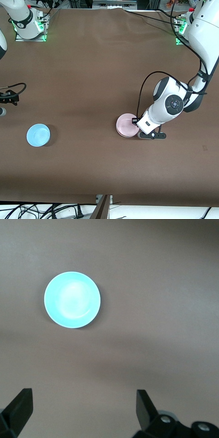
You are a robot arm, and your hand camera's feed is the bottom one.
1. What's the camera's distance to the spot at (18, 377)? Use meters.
0.434 m
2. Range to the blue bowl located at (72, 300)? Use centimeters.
40.5 cm
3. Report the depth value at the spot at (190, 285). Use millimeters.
439 mm
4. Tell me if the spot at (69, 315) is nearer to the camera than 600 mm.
Yes
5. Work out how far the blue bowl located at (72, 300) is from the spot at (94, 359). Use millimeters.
157 mm
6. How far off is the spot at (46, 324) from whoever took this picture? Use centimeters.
41.8 cm
